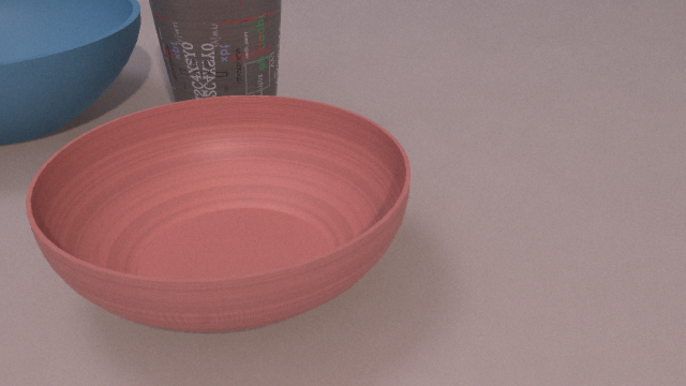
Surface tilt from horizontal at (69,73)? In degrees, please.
69

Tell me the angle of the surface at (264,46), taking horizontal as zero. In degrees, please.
84

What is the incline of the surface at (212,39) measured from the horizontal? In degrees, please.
85

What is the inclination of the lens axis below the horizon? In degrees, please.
31

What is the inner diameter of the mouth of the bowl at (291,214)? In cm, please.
16

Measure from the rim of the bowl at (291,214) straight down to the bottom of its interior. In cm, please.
5

